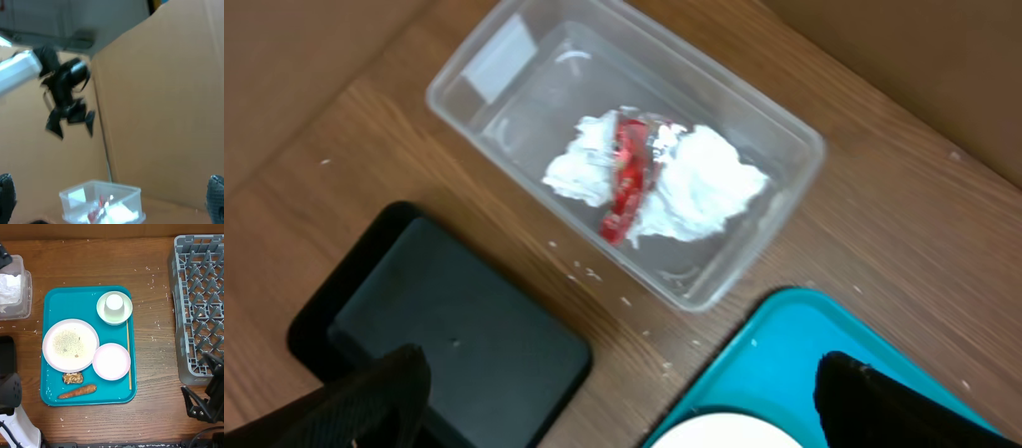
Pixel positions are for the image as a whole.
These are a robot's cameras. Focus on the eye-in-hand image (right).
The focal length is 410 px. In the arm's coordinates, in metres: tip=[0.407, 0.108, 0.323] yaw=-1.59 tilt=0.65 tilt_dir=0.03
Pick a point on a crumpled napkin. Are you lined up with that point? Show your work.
Crumpled napkin: at (710, 187)
Spot straight below the gripper: (633, 319)
Offset right in the image ≈ 0.078 m
Offset up in the image ≈ 0.135 m
Image right, in the arm's axes = (cos(yaw), sin(yaw)) = (cos(-1.59), sin(-1.59)) = (-0.019, -1.000)
Image up, in the arm's axes = (-sin(yaw), cos(yaw)) = (1.000, -0.019)
Move = offset right × image right + offset up × image up = 0.078 × (-0.019, -1.000) + 0.135 × (1.000, -0.019) = (0.134, -0.081) m
Target = tip + move = (0.407, 0.108) + (0.134, -0.081) = (0.541, 0.027) m
Distance to move = √(0.134² + (-0.081)²) = 0.157 m
Lined up (within 0.02 m)? 0.157 ≥ 0.02, so no
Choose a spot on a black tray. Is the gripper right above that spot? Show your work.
Black tray: at (436, 323)
Spot straight below the gripper: (633, 319)
Offset right in the image ≈ -0.210 m
Offset up in the image ≈ -0.008 m
Image right, in the arm's axes = (cos(yaw), sin(yaw)) = (cos(-1.59), sin(-1.59)) = (-0.019, -1.000)
Image up, in the arm's axes = (-sin(yaw), cos(yaw)) = (1.000, -0.019)
Move = offset right × image right + offset up × image up = -0.210 × (-0.019, -1.000) + (-0.008) × (1.000, -0.019) = (-0.004, 0.210) m
Target = tip + move = (0.407, 0.108) + (-0.004, 0.210) = (0.403, 0.318) m
Distance to move = √((-0.004)² + 0.210²) = 0.210 m
Lined up (within 0.02 m)? 0.210 ≥ 0.02, so no
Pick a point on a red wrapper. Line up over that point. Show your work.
Red wrapper: at (625, 185)
Spot straight below the gripper: (633, 319)
Offset right in the image ≈ -0.009 m
Offset up in the image ≈ 0.130 m
Image right, in the arm's axes = (cos(yaw), sin(yaw)) = (cos(-1.59), sin(-1.59)) = (-0.019, -1.000)
Image up, in the arm's axes = (-sin(yaw), cos(yaw)) = (1.000, -0.019)
Move = offset right × image right + offset up × image up = -0.009 × (-0.019, -1.000) + 0.130 × (1.000, -0.019) = (0.130, 0.007) m
Target = tip + move = (0.407, 0.108) + (0.130, 0.007) = (0.537, 0.115) m
Distance to move = √(0.130² + 0.007²) = 0.130 m
Lined up already (within 0.02 m)? 0.130 ≥ 0.02, so no
